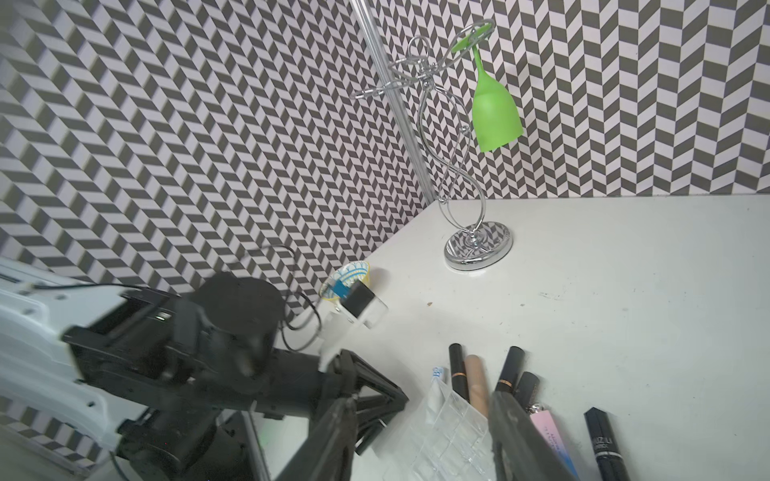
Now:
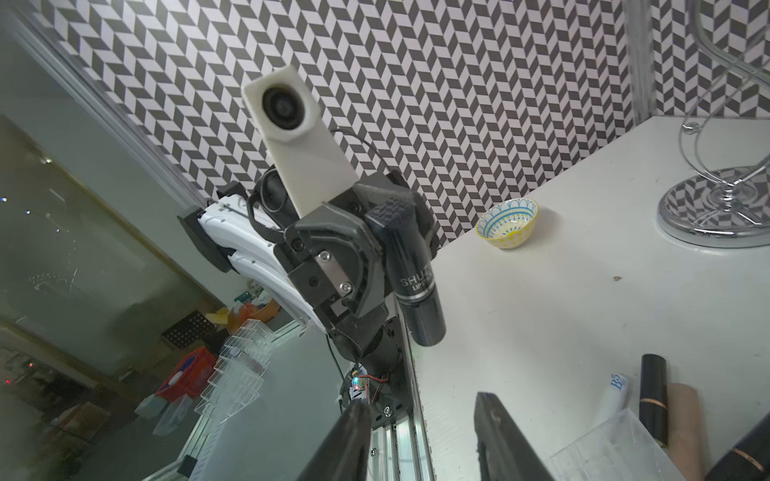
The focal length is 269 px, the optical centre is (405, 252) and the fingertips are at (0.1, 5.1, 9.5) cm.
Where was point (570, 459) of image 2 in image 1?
[415, 449]
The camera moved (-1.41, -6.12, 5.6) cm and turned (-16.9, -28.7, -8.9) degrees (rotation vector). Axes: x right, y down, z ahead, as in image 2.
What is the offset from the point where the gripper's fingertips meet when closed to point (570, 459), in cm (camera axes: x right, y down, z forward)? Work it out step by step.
Same point in image 1: (415, 449)
Lens distortion: small
With the camera's turn undone = (415, 449) rotated by (16.9, 28.7, 8.9) degrees = (526, 370)
Disparity in y = 370 − 459 = -89 px
Pixels from centre = 370 − 252 = 118 px
Depth = (focal length × move down − pixels from centre × move ahead) / disparity = (269 × (-6.12) − 118 × 5.6) / (-89) = (-1646.28 − 660.8) / (-89) = -2307.08 / (-89) = 25.9 cm
Right of the camera ≈ 15.7 cm
Down from the camera ≈ 18.6 cm
Offset = (right, down, depth) − fingertips = (15.7, 18.6, 25.9) − (0.1, 5.1, 9.5) = (15.6, 13.5, 16.4) cm
Is that point where the fingertips would close? no
